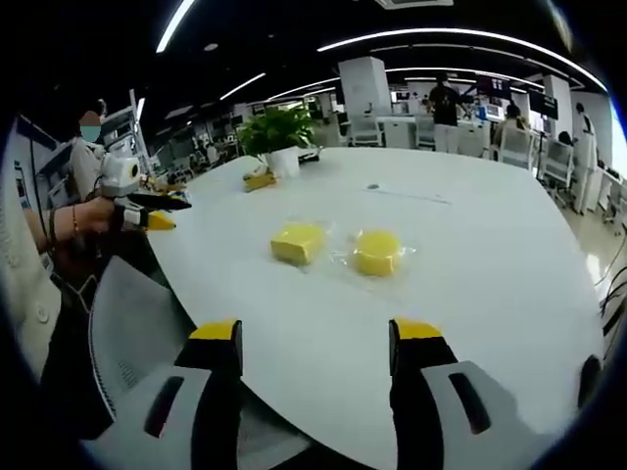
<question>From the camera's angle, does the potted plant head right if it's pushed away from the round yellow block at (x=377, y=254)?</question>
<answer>no</answer>
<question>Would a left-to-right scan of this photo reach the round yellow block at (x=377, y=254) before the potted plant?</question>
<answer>no</answer>
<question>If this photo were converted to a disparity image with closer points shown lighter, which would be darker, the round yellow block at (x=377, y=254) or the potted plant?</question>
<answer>the potted plant</answer>
